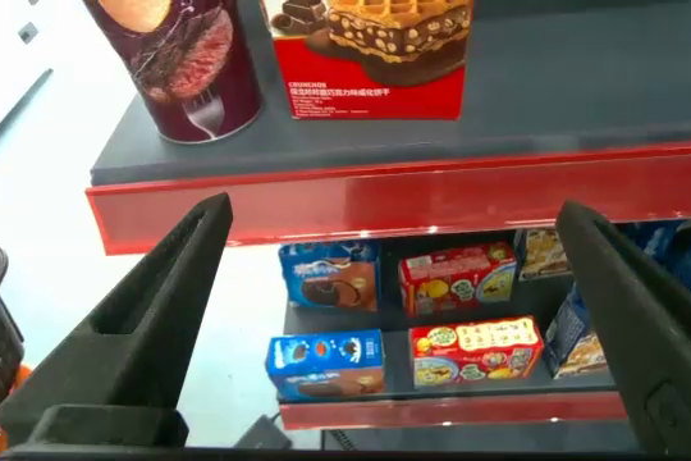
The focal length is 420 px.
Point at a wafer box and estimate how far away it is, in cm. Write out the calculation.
Position in the image: (370, 53)
Edges: (278, 59), (465, 59)
Span in the image = 465 - 278 = 187 px
Physical span ~ 9.4 cm
Depth = focal length * physical span / span in the image = 420 * 9.4 / 187 = 21.1 cm
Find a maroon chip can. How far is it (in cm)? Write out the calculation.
Position in the image: (177, 37)
Edges: (130, 75), (244, 45)
Span in the image = sqrt((244 - 130)**2 + (75 - 45)**2) = 118 px
Physical span ~ 5.9 cm
Depth = focal length * physical span / span in the image = 420 * 5.9 / 118 = 21.0 cm
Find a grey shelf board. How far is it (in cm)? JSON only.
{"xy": [598, 74], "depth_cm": 24.6}
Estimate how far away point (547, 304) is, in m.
0.593
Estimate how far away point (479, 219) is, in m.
0.230
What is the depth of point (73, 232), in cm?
151.9
